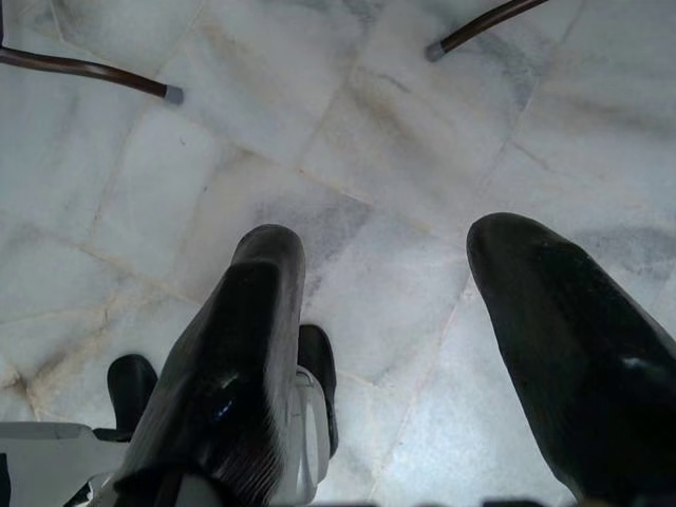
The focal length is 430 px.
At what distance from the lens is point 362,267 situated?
656 mm

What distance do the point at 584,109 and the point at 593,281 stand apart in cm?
75.9

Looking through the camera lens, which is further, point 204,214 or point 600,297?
point 204,214

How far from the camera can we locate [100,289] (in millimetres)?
654

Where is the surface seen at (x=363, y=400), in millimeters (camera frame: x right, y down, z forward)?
(39, 229, 634)

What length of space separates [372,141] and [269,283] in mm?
638

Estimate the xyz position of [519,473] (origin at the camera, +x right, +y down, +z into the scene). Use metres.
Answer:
(0.268, 0.333, 0.620)

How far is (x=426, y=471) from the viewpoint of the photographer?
24.45 inches

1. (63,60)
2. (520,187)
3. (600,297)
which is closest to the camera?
(600,297)

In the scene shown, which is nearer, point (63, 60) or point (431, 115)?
point (63, 60)

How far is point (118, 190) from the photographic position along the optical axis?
2.213 feet

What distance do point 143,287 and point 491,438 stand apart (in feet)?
1.892

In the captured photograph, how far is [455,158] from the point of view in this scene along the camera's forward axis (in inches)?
26.61

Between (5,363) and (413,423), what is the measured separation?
62.4 centimetres

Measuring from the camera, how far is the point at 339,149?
26.69 inches

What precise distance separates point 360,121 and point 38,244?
1.800 ft

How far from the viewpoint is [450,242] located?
66.0cm

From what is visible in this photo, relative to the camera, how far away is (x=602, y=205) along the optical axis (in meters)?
0.672

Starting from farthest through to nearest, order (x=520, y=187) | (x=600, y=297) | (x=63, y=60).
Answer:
(x=520, y=187)
(x=63, y=60)
(x=600, y=297)

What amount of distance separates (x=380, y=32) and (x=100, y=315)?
0.638m

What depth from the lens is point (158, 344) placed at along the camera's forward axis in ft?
2.112

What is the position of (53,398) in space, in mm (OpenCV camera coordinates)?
(-429, 227, 635)
